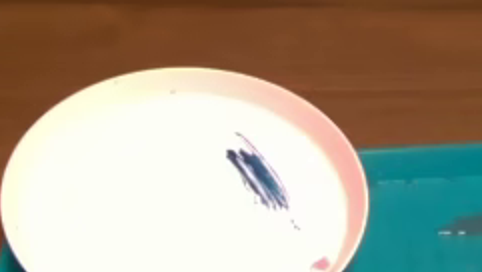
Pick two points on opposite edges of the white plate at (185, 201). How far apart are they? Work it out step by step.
True span ≈ 18.2 cm
Opposite edges: (1, 201), (367, 201)
Span in the image = 367 − 1 = 366 px
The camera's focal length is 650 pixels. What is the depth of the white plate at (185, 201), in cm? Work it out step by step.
Depth = focal length × true span ÷ span in the image = 650 × 18.2 ÷ 366 = 32.3 cm
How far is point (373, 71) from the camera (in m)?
0.520
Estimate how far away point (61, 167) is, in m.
0.349
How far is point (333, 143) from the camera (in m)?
0.369
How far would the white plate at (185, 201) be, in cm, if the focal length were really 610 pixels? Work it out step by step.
Depth = focal length × true span ÷ span in the image = 610 × 18.2 ÷ 366 = 30.3 cm
